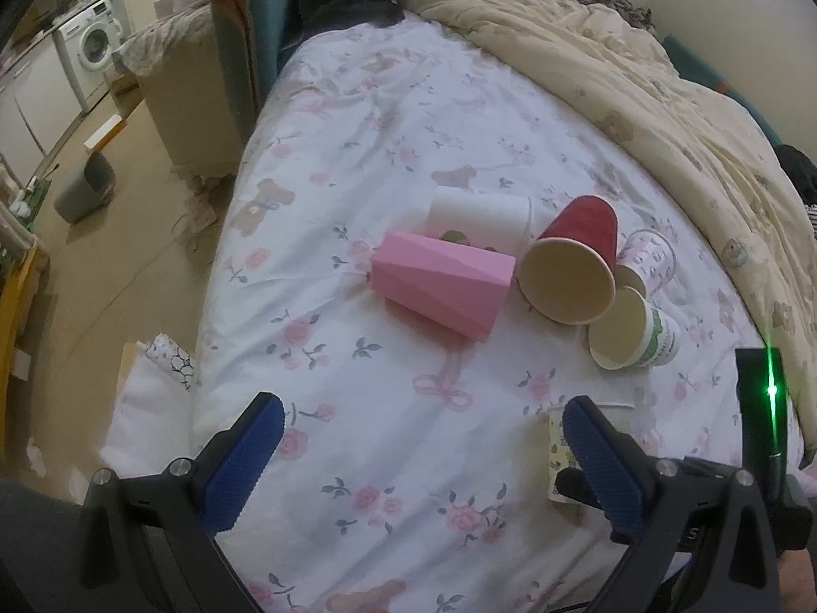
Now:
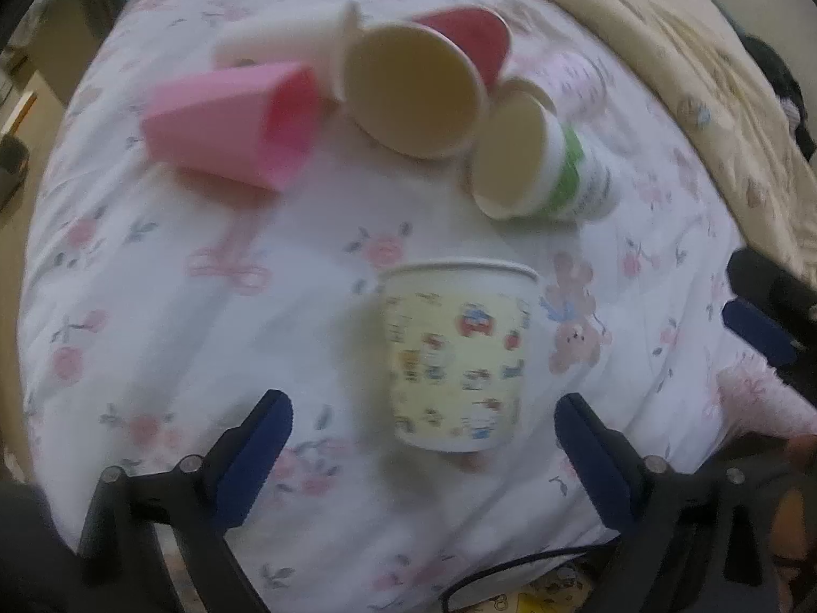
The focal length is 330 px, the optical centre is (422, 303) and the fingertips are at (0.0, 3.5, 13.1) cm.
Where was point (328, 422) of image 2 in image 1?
[504, 494]
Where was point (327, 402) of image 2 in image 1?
[504, 481]
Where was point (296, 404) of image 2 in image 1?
[486, 483]
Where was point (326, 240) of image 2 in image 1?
[506, 377]
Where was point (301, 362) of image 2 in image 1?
[488, 456]
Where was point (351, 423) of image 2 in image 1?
[517, 495]
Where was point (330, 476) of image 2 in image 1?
[500, 529]
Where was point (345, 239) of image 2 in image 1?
[518, 378]
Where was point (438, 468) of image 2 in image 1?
[562, 524]
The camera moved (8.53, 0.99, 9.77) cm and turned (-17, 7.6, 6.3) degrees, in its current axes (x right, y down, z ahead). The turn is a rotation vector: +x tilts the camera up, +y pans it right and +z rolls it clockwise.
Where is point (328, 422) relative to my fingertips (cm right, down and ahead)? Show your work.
Match in image 1: (504, 494)
Lens distortion: too large to triangulate
Depth ~ 14.5 cm
Right of the camera ~ -4.4 cm
Down from the camera ~ 5.7 cm
From the fingertips = (right, down, depth) - fingertips = (-4.4, 5.7, 14.5) - (0.0, 3.5, 13.1) = (-4.4, 2.2, 1.4) cm
Between the fingers? no
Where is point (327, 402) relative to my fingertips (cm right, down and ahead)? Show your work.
Match in image 1: (504, 481)
Lens distortion: too large to triangulate
Depth ~ 14.8 cm
Right of the camera ~ -4.5 cm
Down from the camera ~ 4.7 cm
From the fingertips = (right, down, depth) - fingertips = (-4.5, 4.7, 14.8) - (0.0, 3.5, 13.1) = (-4.5, 1.2, 1.7) cm
Between the fingers? maybe
